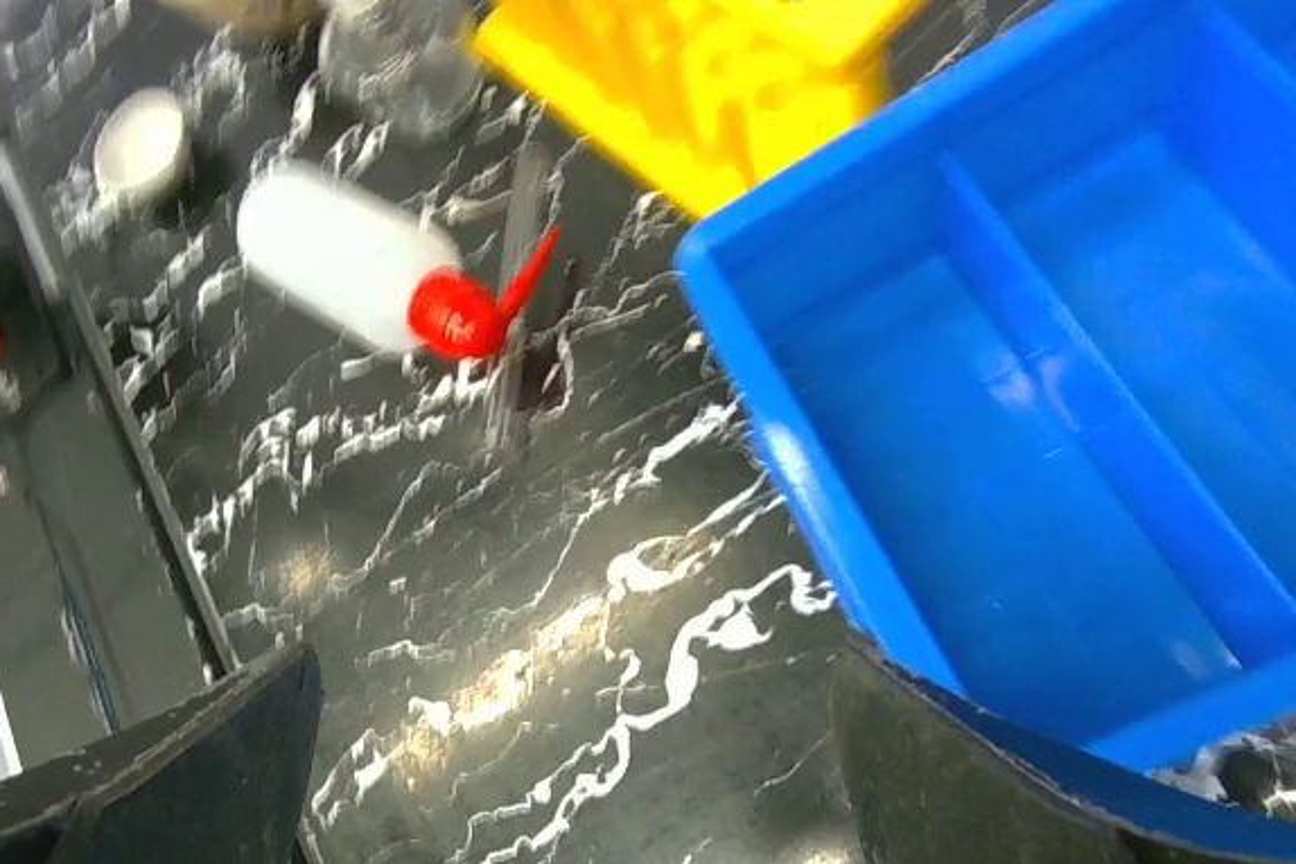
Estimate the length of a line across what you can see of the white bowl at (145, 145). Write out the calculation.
Actual size: about 6.6 cm
Opposite edges: (141, 91), (141, 204)
Size in pixels = 204 - 91 = 113 px
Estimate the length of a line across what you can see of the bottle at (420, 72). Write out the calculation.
Actual size: about 7.6 cm
Opposite edges: (321, 72), (479, 72)
Size in pixels = 479 - 321 = 158 px
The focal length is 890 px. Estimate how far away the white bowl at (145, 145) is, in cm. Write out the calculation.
Depth = focal length * actual size / size in pixels = 890 * 6.6 / 113 = 52.0 cm
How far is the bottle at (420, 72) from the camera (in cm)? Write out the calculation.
Depth = focal length * actual size / size in pixels = 890 * 7.6 / 158 = 42.8 cm
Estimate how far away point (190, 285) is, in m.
0.494
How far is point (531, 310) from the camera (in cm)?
40.3
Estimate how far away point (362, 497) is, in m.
0.412
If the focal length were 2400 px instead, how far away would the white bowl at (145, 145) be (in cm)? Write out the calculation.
Depth = focal length * actual size / size in pixels = 2400 * 6.6 / 113 = 140.2 cm
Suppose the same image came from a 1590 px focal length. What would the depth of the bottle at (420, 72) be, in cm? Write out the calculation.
Depth = focal length * actual size / size in pixels = 1590 * 7.6 / 158 = 76.5 cm
